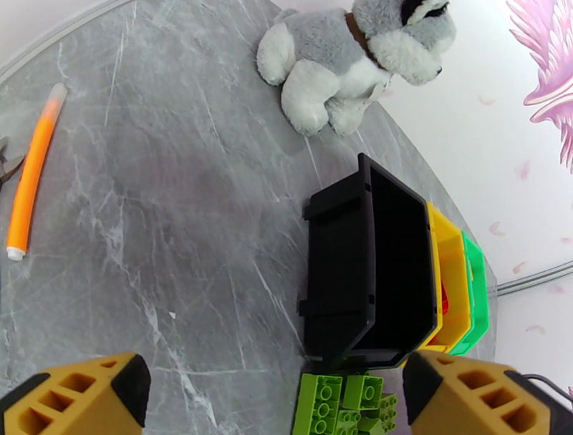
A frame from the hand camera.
Along the gripper's own axes, the orange tube seen at (31,182) is offset from the fingertips by 0.161 m to the left, 0.044 m up and 0.081 m forward.
Along the gripper's own axes, the grey-white plush dog seen at (343,64) is offset from the fingertips by 0.064 m to the right, 0.105 m up and 0.244 m forward.
From the viewpoint of this photo, the yellow bin seen at (452,287) is 0.350 m away.
The axial distance from the jaws to the black bin seen at (336,272) is 0.136 m.
The arm's lateral step to align the jaws with the yellow bin seen at (452,287) is 0.237 m to the right.
